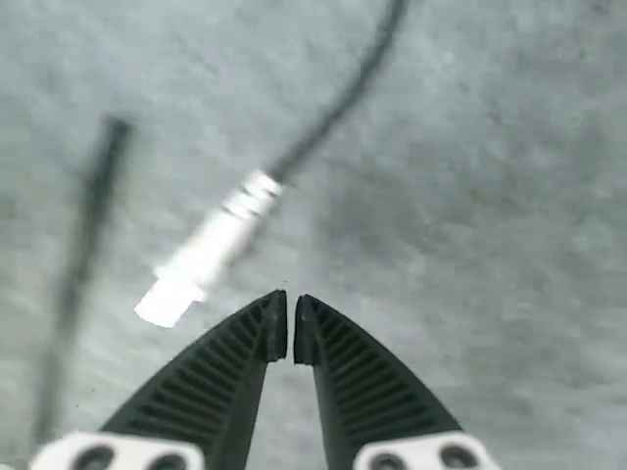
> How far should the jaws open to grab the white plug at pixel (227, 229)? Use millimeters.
15 millimeters.
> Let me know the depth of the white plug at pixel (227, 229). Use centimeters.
14.2 centimeters.
